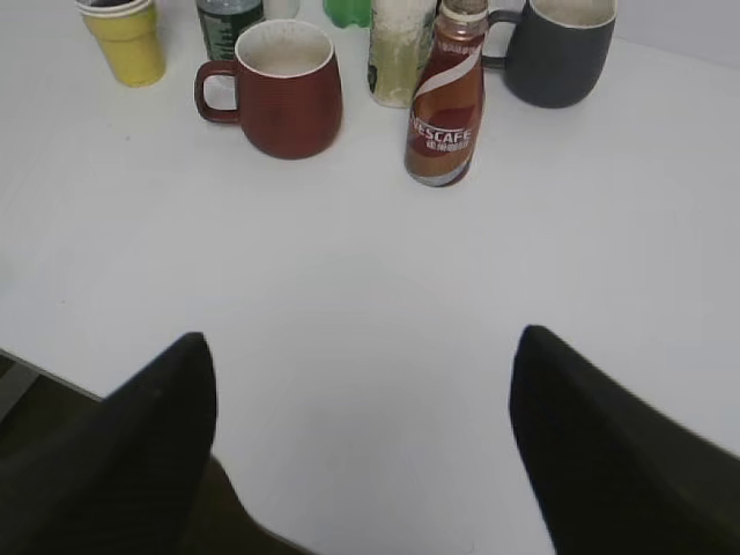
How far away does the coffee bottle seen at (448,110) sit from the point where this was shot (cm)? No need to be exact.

The depth is 42 centimetres.

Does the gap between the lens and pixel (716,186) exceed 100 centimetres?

No.

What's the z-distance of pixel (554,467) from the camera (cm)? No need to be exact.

Somewhere near 10 centimetres.

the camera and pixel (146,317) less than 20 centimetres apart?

No.

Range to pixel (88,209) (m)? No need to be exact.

The camera is 0.45 metres from pixel (88,209).

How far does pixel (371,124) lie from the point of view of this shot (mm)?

Estimated at 520 millimetres.

